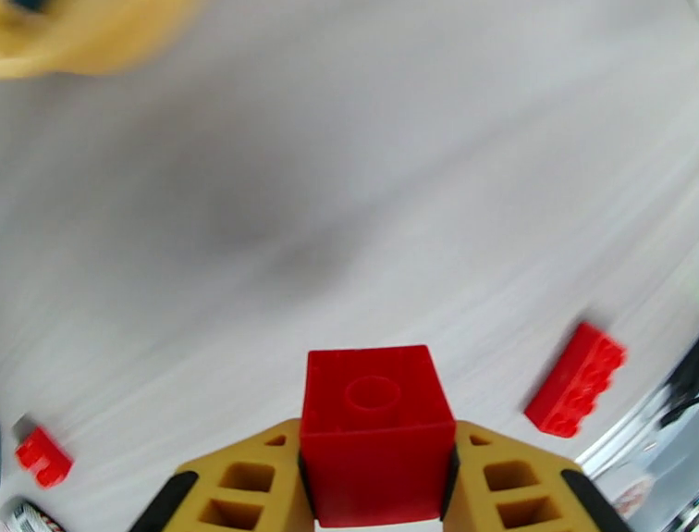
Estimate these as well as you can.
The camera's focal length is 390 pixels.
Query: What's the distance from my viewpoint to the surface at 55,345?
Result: 0.141 m
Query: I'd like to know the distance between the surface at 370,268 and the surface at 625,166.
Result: 0.155 m
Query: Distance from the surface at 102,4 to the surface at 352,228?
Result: 0.152 m
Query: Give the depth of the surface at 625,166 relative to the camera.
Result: 0.168 m
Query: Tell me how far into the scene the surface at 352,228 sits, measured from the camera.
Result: 0.152 m
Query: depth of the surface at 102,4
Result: 0.106 m
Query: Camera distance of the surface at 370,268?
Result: 0.157 m
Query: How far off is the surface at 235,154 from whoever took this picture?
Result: 0.138 m
